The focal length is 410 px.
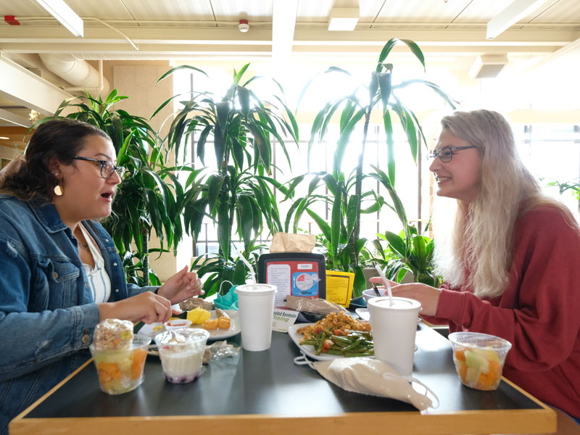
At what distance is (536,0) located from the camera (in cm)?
293

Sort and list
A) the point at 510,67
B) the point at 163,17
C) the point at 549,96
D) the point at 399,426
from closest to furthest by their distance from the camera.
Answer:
the point at 399,426
the point at 163,17
the point at 510,67
the point at 549,96

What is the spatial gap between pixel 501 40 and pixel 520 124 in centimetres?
384

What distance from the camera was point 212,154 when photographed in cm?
256

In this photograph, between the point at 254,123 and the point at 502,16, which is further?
the point at 502,16

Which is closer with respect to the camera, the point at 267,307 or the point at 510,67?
the point at 267,307

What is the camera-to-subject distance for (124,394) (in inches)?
34.8

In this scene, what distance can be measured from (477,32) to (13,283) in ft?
17.5

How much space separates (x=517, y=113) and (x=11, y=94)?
838 cm

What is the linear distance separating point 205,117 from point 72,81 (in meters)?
5.01

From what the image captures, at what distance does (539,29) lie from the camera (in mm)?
4823

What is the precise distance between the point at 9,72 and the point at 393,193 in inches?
198

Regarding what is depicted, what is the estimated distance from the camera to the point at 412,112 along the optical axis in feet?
6.88

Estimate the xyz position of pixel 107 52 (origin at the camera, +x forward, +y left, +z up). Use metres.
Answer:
(4.92, 2.22, 2.00)

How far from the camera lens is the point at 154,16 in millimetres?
4481

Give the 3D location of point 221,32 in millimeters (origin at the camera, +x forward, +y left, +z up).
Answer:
(4732, 799, 2151)

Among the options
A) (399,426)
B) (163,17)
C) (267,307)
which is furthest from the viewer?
(163,17)

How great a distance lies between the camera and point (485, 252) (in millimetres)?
1413

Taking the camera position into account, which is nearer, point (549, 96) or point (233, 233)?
point (233, 233)

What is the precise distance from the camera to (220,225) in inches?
89.6

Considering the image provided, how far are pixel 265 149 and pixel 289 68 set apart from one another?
9.26ft

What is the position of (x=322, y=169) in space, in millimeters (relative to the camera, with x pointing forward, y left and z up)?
(2356, -190, 279)

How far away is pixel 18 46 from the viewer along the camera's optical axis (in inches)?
183
